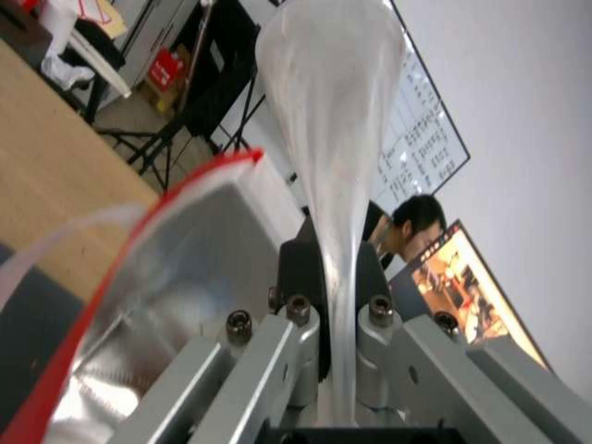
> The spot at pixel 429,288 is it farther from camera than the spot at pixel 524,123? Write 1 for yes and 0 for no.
0
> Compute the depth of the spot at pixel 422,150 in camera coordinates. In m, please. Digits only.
2.58
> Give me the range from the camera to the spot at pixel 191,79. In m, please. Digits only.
2.36
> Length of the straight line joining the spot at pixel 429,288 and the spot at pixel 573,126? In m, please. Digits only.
2.50
